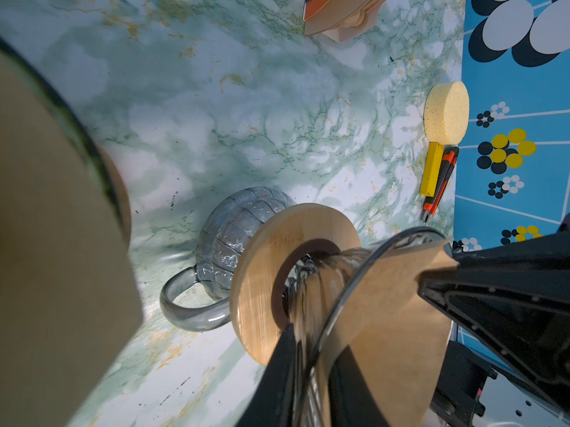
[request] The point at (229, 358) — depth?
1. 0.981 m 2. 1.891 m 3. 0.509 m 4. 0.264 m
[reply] 4.
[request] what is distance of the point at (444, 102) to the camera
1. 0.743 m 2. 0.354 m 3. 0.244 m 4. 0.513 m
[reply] 2.
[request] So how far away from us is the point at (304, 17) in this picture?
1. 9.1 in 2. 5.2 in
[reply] 1.
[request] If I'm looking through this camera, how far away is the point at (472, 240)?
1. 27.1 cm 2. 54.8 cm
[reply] 2.
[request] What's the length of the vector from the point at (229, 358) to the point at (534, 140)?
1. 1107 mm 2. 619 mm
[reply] 2.
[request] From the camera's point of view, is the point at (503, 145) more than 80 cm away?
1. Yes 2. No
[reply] 2.
